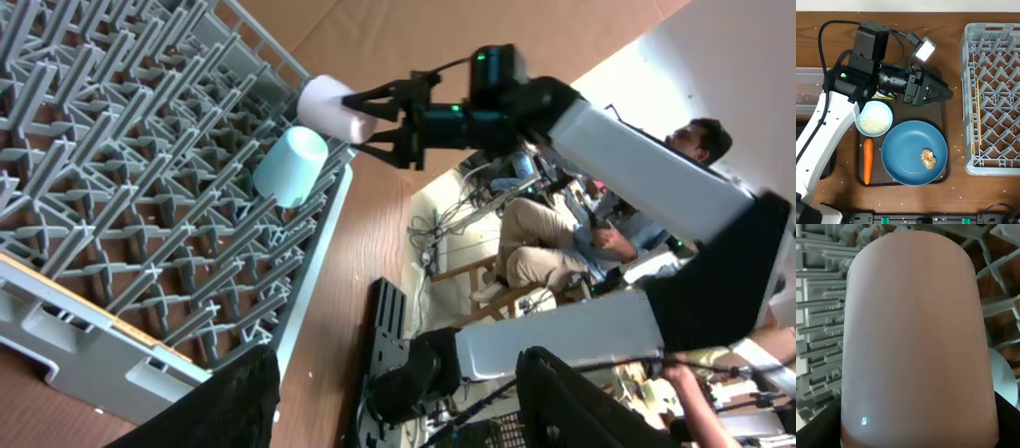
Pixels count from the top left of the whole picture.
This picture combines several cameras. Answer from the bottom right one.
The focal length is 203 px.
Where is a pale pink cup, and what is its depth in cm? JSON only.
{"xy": [918, 330], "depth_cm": 7.0}
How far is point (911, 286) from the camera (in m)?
0.075
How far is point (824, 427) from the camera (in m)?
0.064
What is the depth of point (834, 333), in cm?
44.0
